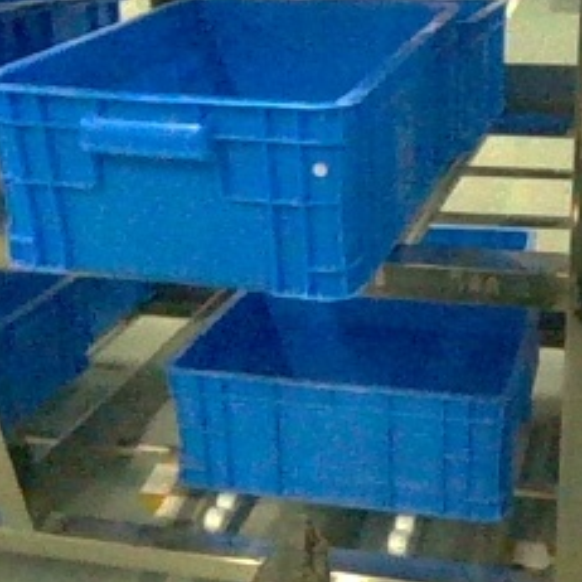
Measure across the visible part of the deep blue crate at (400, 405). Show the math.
Physical size ≈ 42.3 cm
Endpoints: (173, 383), (526, 418)
Apparent size = sqrt((526 - 173)^2 + (418 - 383)^2) = 355 px
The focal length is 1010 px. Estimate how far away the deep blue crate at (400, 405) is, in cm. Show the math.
Distance = focal length * physical size / apparent size = 1010 * 42.3 / 355 = 120.3 cm
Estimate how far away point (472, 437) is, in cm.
115.6
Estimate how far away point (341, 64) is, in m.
1.14
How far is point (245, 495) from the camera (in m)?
1.27
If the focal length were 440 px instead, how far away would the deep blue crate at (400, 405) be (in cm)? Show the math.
Distance = focal length * physical size / apparent size = 440 * 42.3 / 355 = 52.4 cm
